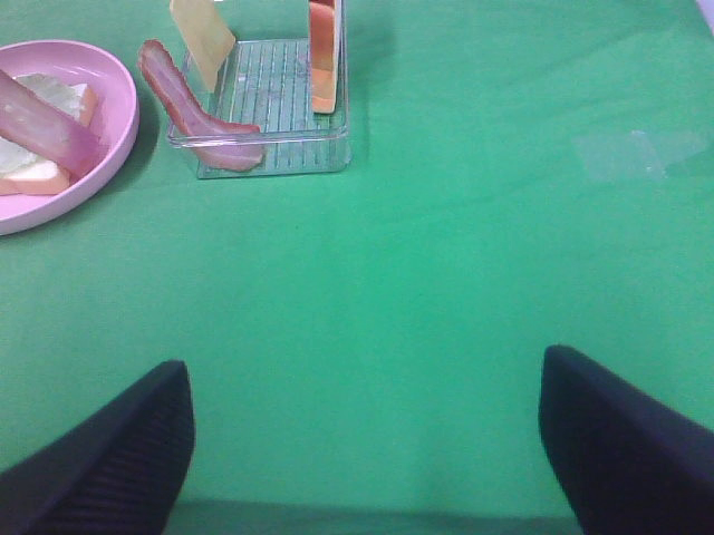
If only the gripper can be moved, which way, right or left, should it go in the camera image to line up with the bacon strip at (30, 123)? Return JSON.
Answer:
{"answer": "left"}
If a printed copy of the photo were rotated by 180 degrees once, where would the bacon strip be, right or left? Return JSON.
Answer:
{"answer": "right"}
